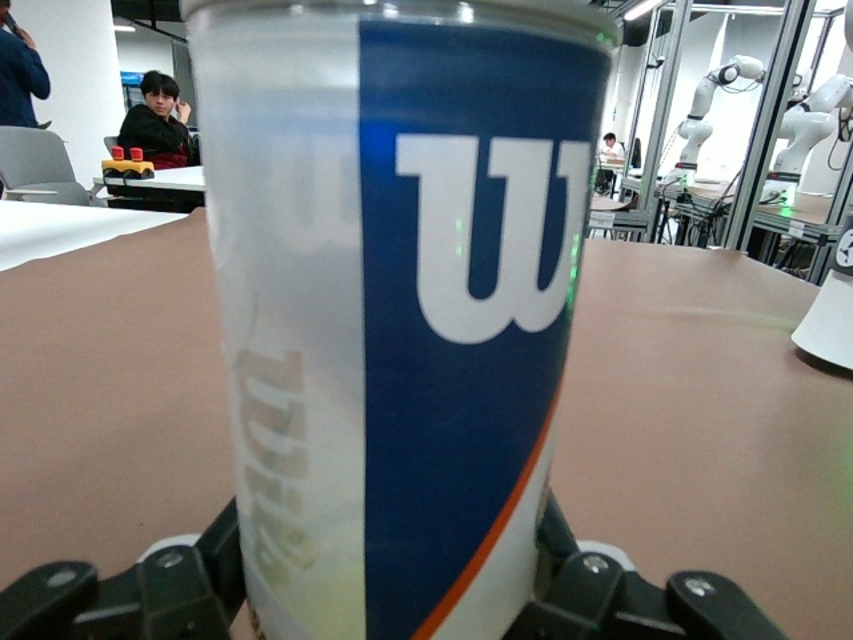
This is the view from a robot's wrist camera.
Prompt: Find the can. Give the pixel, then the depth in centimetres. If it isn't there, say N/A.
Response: x=400, y=322, 7.3 cm

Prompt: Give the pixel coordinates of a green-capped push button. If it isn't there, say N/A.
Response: N/A

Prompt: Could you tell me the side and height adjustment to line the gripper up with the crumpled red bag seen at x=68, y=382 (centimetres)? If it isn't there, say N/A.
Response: N/A

